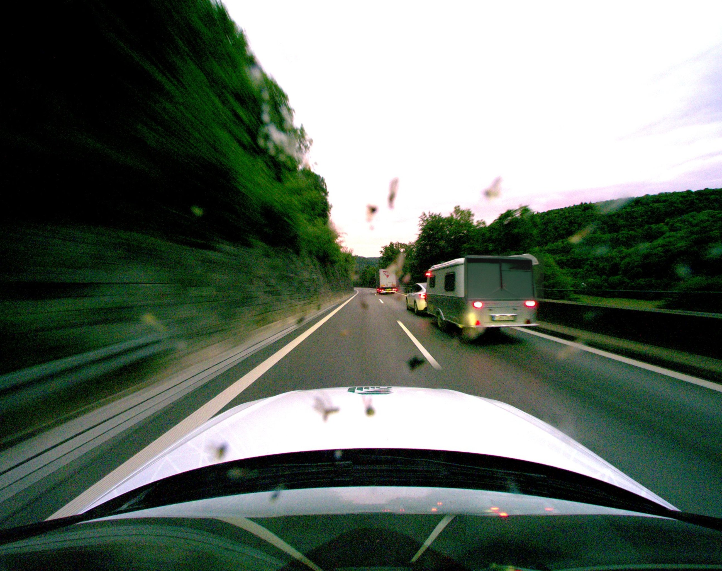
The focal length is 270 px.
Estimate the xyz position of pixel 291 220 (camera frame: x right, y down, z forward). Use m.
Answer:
(-3.67, -3.06, 13.33)

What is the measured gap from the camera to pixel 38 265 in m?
4.18

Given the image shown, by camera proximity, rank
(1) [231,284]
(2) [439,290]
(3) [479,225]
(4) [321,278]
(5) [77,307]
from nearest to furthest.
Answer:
(5) [77,307], (1) [231,284], (2) [439,290], (4) [321,278], (3) [479,225]

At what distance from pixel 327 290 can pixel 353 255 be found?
35.8 metres

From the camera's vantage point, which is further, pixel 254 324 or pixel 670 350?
pixel 254 324

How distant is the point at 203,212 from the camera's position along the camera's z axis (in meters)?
7.50

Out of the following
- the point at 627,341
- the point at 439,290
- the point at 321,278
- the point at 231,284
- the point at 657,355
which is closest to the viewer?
the point at 657,355

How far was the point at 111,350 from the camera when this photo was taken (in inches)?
141

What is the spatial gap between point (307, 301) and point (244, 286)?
757 cm

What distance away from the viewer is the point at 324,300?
21.8 metres

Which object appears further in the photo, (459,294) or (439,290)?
(439,290)

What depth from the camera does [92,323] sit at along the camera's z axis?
14.3 ft

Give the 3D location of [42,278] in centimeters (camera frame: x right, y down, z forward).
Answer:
(-487, -8, 407)

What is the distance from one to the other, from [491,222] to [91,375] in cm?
6757

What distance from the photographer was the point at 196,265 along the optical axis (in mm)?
6488

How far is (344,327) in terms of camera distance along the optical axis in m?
10.2

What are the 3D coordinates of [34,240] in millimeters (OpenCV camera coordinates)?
(-5316, -689, 4336)

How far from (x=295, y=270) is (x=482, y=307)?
11.9 meters

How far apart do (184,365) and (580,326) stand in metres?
9.63

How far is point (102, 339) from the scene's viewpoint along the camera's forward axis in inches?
173

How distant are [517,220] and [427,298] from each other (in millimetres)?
43419

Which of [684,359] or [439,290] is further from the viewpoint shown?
[439,290]

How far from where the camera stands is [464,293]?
6455 millimetres
